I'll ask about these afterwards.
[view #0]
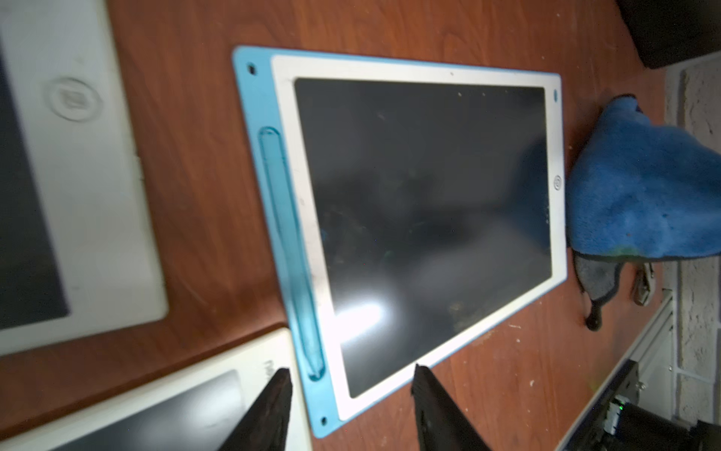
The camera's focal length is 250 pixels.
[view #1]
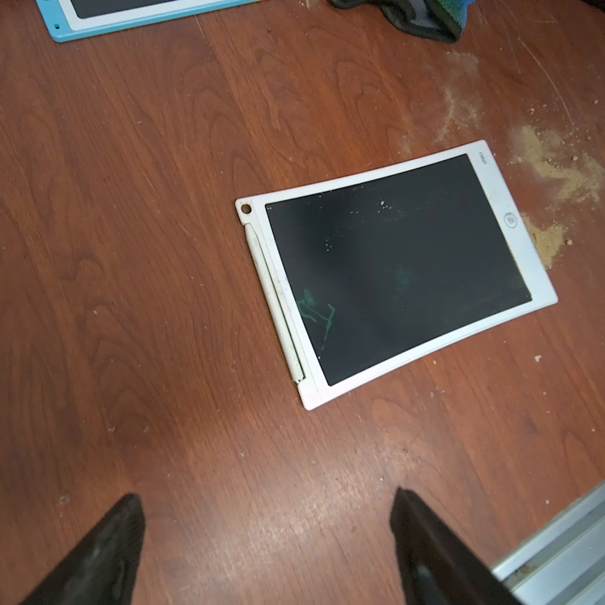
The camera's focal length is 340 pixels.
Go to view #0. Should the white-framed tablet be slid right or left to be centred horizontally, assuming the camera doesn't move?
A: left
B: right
B

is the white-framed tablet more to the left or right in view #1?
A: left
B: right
B

